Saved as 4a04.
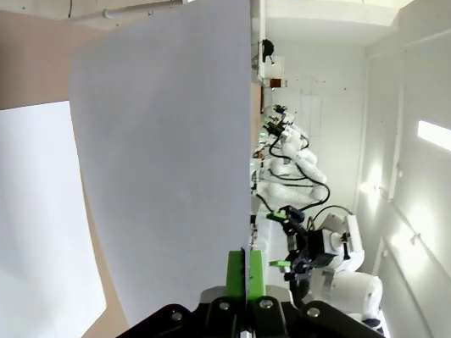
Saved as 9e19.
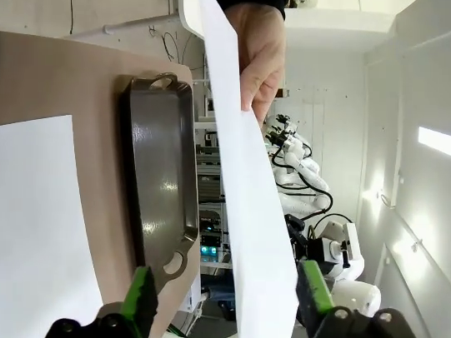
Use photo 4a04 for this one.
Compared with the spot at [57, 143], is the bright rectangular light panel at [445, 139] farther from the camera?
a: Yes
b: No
a
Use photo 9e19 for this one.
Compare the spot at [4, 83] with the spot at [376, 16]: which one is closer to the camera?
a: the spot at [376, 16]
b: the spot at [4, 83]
b
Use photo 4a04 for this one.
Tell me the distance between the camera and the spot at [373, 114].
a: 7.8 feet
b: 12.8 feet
b
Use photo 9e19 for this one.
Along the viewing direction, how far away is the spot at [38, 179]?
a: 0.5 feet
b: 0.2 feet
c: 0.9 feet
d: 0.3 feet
c
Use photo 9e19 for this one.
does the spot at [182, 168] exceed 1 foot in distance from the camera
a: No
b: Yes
b
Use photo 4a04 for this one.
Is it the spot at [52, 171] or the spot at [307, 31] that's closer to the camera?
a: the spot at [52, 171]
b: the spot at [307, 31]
a
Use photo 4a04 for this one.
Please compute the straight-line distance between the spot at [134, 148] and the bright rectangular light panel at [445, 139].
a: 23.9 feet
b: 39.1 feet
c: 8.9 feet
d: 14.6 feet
c
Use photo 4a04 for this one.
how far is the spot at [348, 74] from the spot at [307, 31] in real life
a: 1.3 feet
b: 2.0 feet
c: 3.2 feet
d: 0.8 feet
c
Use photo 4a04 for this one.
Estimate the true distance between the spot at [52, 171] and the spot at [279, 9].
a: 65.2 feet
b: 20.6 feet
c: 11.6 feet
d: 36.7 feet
c
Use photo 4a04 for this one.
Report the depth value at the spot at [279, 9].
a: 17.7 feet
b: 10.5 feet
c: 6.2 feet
b
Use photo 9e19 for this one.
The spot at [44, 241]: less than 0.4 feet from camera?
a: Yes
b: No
b
